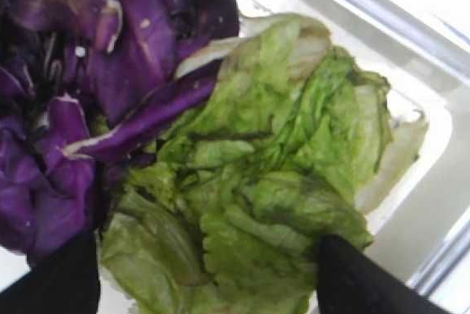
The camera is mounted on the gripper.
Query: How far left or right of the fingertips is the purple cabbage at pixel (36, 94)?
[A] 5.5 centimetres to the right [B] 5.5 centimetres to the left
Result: B
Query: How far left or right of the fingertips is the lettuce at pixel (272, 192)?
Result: 1.8 centimetres to the right
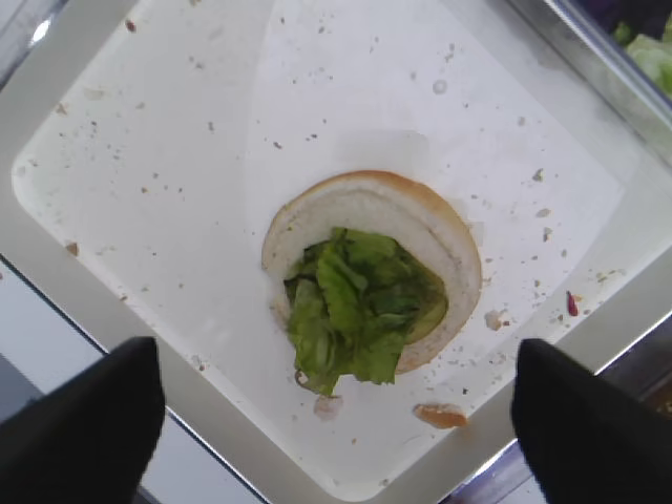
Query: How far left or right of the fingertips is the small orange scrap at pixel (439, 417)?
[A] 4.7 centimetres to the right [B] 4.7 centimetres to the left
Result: A
